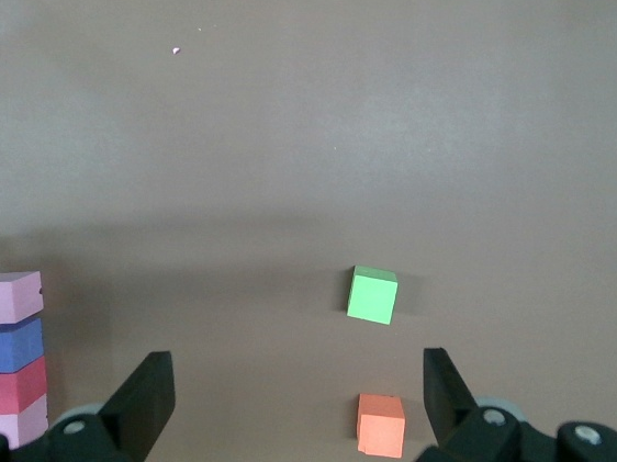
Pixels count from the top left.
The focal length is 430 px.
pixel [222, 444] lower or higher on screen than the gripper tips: lower
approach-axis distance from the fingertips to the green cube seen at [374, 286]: 41 centimeters
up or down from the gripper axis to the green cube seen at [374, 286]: down
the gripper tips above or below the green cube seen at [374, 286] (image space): below
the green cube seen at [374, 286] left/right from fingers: right by 8 centimeters
